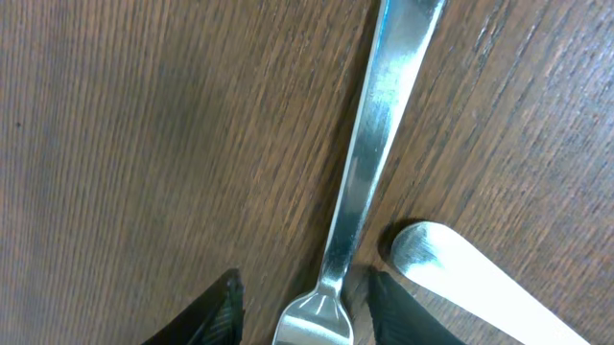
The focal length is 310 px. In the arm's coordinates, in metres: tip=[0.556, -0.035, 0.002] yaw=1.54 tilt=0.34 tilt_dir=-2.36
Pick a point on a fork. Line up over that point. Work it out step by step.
Fork: at (314, 321)
Spot straight below the gripper: (309, 273)
Gap right in the picture ≈ 0.003 m
Gap up in the picture ≈ -0.013 m
Picture right, in the arm's axes = (cos(yaw), sin(yaw)) = (cos(1.54), sin(1.54)) = (0.031, 1.000)
Picture up, in the arm's axes = (-sin(yaw), cos(yaw)) = (-1.000, 0.031)
Move = gap right × picture right + gap up × picture up = 0.003 × (0.031, 1.000) + (-0.013) × (-1.000, 0.031) = (0.013, 0.003) m
Target = tip + move = (0.556, -0.035) + (0.013, 0.003) = (0.569, -0.032) m
Distance to move = √(0.013² + 0.003²) = 0.013 m
Already lined up (within 0.02 m)? 0.013 < 0.02, so yes
